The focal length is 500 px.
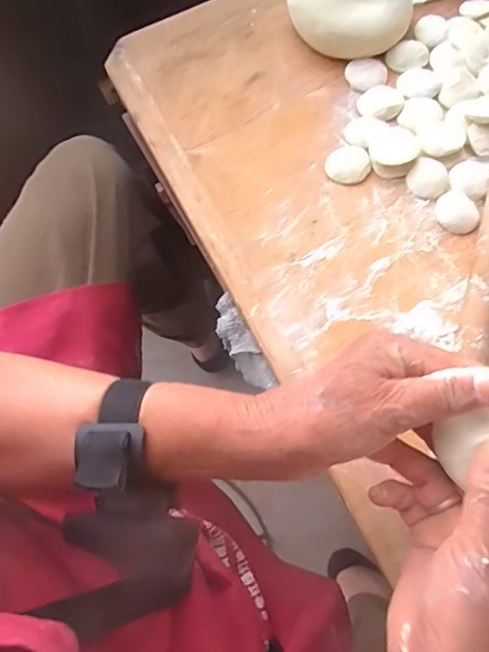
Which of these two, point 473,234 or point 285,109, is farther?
point 285,109

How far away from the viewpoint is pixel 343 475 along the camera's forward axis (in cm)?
36.3

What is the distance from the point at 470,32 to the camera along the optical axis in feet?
1.610

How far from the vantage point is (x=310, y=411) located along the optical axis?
23.9 cm

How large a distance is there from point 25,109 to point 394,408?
821 mm

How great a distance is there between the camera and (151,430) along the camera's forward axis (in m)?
0.255

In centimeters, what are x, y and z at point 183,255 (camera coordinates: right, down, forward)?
(-8.0, -9.2, 67.1)

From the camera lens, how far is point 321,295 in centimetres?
41.9

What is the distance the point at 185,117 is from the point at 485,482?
0.421m

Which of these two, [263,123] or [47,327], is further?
[263,123]

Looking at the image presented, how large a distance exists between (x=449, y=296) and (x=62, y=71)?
703mm

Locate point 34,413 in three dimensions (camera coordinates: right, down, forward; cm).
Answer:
(-10.6, 4.4, 26.1)

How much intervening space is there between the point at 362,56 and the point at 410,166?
0.464ft

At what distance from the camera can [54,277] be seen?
0.457m

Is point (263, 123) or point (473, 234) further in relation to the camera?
point (263, 123)

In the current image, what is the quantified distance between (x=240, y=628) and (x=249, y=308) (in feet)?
0.839

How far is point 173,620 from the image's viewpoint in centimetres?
34.4

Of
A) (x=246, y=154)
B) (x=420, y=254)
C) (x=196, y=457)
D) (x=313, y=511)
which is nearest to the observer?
(x=196, y=457)

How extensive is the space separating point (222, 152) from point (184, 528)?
13.49 inches

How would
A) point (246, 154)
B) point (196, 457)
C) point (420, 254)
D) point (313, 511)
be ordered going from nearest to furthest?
point (196, 457) < point (420, 254) < point (246, 154) < point (313, 511)

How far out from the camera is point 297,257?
43.5cm

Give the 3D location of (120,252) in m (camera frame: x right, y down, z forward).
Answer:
(-0.121, -0.072, 0.506)

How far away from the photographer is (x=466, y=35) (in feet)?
1.612
